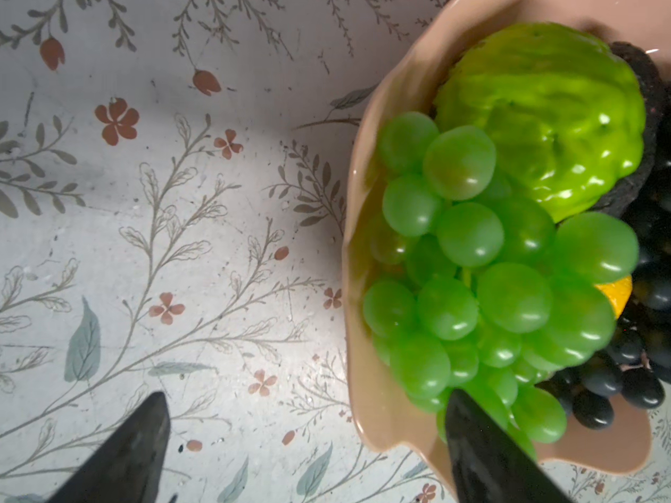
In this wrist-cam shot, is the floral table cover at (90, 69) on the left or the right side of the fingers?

Left.

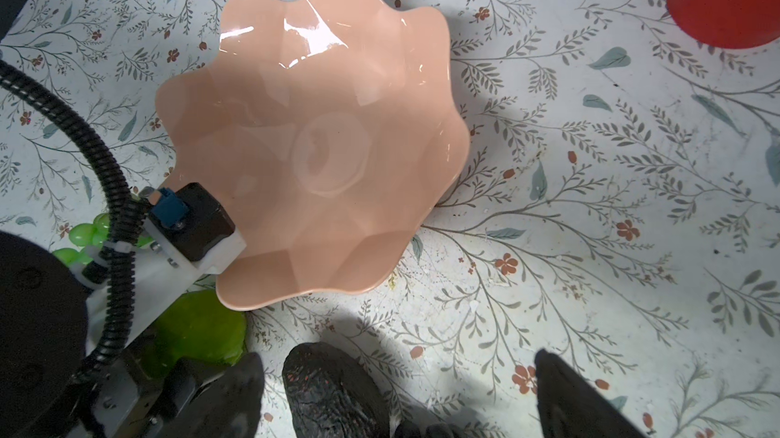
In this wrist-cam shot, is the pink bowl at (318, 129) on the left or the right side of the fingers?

Left.

